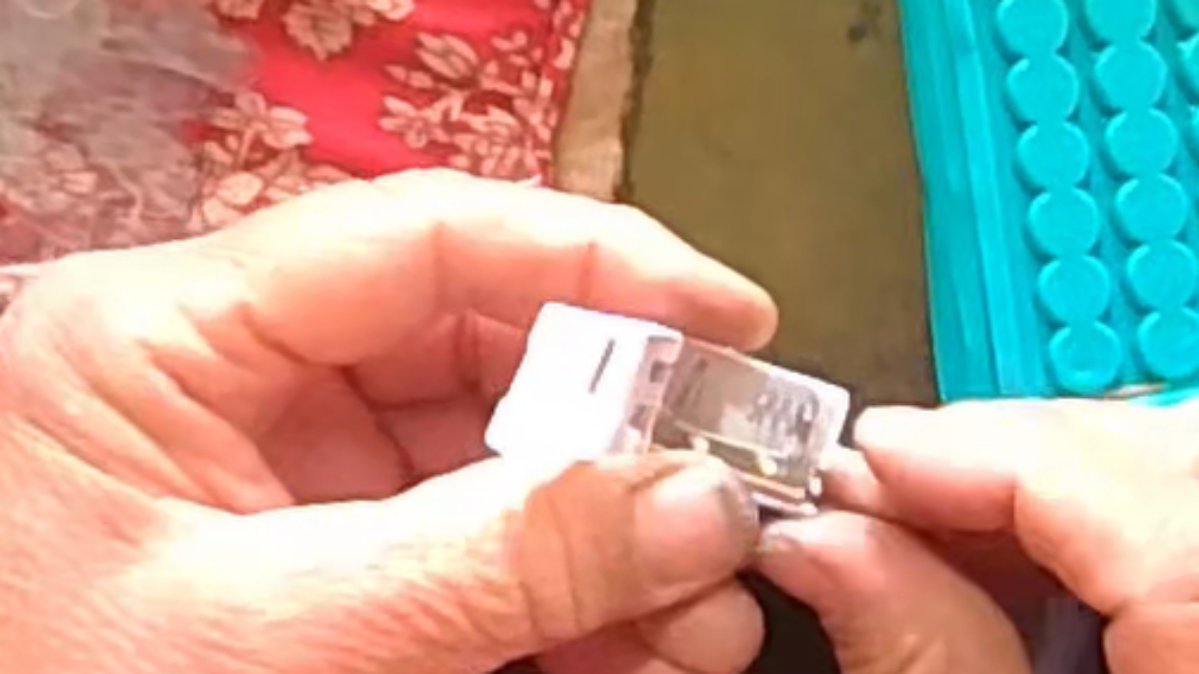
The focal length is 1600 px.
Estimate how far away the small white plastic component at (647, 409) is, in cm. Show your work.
Endpoints: (512, 378), (843, 444)
Real size ≈ 4.5 cm
Size in pixels = sqrt((843 - 512)^2 + (444 - 378)^2) = 338 px
Distance from the camera = focal length * real size / size in pixels = 1600 * 4.5 / 338 = 21.3 cm
